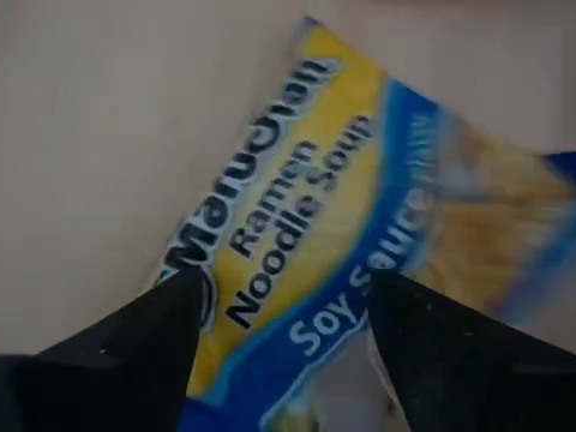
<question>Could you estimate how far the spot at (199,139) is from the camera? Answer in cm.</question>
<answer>The spot at (199,139) sits about 14.6 centimeters away.</answer>
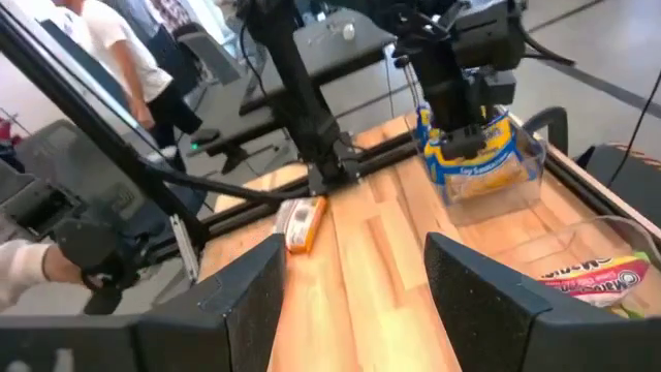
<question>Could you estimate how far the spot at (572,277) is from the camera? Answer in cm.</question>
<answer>The spot at (572,277) sits about 33.5 centimeters away.</answer>
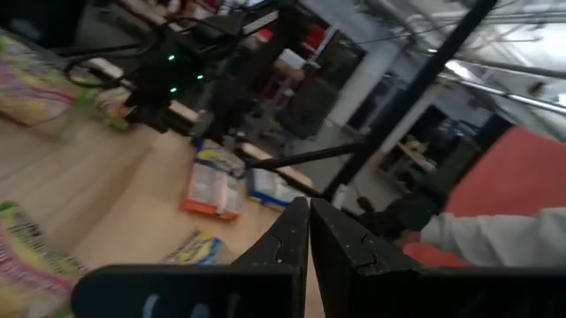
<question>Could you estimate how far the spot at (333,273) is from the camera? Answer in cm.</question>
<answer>The spot at (333,273) sits about 7.5 centimeters away.</answer>
